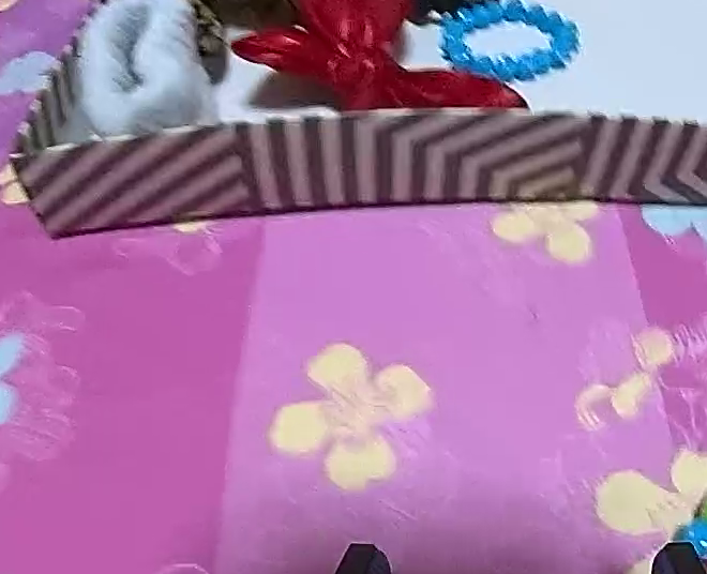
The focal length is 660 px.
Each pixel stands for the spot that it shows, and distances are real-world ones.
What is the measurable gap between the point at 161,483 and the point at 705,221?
0.190 m

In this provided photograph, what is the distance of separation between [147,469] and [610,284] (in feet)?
0.466

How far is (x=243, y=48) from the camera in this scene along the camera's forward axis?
0.739 feet

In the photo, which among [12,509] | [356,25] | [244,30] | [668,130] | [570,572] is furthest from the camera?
[244,30]

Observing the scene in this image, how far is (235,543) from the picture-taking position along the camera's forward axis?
0.483ft

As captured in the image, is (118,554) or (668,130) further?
(668,130)

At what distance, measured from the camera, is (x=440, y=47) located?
26.9 centimetres

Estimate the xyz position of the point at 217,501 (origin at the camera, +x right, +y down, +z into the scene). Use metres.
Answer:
(-0.035, 0.051, 0.154)

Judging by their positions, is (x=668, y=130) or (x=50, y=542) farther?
(x=668, y=130)

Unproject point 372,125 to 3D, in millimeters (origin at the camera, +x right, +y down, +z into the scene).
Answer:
(4, -46, 184)

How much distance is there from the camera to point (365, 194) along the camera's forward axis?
8.11 inches

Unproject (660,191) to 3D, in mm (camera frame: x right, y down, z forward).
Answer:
(99, -34, 201)

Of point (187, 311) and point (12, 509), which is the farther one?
point (187, 311)

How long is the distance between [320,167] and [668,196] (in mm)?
115

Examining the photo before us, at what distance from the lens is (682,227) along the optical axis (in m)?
0.202

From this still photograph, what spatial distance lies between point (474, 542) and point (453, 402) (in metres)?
0.038

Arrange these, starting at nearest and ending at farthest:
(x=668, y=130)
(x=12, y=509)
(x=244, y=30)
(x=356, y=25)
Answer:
1. (x=12, y=509)
2. (x=668, y=130)
3. (x=356, y=25)
4. (x=244, y=30)

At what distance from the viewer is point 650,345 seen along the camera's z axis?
173 mm

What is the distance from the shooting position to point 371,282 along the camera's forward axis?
19.4 cm

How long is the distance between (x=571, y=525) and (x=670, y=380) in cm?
5.3

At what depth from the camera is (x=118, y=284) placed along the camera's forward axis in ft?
0.663

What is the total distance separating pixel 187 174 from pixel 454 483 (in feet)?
0.393

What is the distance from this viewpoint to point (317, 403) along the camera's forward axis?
6.68 inches
